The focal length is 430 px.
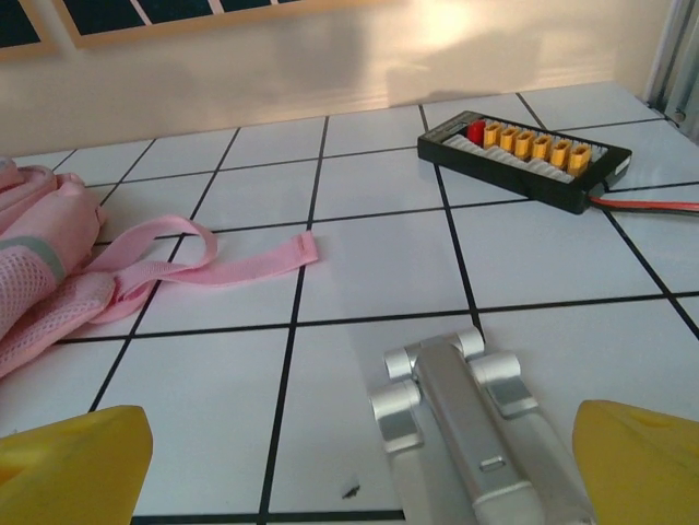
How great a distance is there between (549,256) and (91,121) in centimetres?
49.3

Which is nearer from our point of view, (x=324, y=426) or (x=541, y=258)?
(x=324, y=426)

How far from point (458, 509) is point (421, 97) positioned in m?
0.402

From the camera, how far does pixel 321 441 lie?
0.190 meters

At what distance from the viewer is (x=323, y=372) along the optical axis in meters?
0.217

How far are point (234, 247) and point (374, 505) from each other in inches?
7.91

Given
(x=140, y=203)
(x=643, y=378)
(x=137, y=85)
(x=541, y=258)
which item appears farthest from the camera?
(x=137, y=85)

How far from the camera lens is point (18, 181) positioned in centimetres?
31.1

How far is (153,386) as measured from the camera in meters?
0.225

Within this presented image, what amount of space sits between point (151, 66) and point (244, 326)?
13.37 inches

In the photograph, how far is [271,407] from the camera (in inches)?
8.12

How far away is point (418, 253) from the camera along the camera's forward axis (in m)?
0.277

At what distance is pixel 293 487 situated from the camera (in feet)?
0.578

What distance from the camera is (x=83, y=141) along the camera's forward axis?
0.497 meters

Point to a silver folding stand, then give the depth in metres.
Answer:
(470, 427), 0.159 metres

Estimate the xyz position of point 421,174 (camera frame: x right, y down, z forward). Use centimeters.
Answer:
(5.8, -7.5, 34.9)

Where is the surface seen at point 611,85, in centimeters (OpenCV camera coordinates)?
(26.2, -18.1, 42.7)

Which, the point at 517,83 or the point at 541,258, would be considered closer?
the point at 541,258
